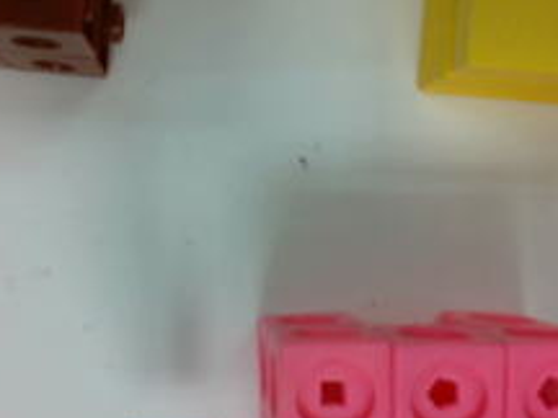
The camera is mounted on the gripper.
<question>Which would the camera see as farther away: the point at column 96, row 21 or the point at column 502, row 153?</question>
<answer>The point at column 502, row 153 is farther.</answer>
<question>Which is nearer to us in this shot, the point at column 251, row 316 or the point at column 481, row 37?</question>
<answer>That would be the point at column 481, row 37.</answer>
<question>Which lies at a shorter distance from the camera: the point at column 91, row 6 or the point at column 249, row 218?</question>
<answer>The point at column 91, row 6 is the nearer one.</answer>
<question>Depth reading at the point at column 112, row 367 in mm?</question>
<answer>Close to 171mm.</answer>
